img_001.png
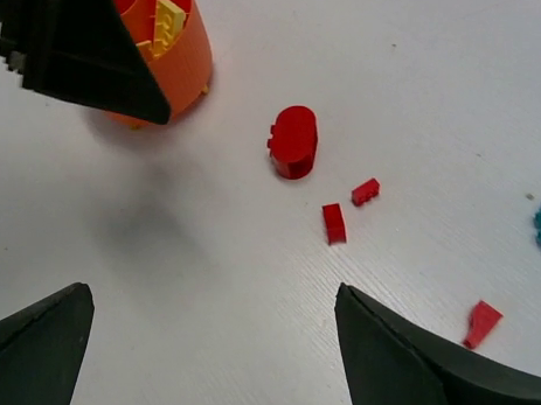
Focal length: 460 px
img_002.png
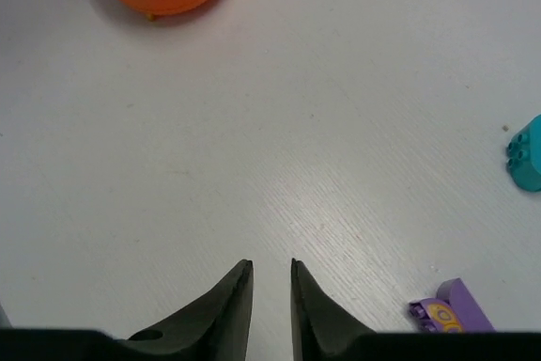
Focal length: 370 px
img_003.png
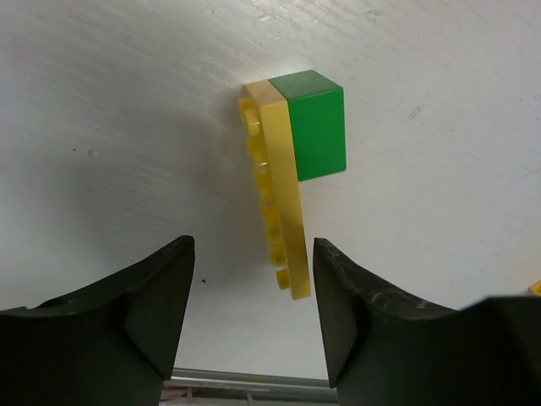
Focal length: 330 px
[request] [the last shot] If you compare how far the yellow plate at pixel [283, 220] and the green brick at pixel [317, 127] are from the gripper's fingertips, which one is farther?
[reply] green brick
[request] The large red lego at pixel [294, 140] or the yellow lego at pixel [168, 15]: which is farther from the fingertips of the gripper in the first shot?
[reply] yellow lego
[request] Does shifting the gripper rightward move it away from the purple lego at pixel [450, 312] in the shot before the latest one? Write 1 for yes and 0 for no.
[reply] 0
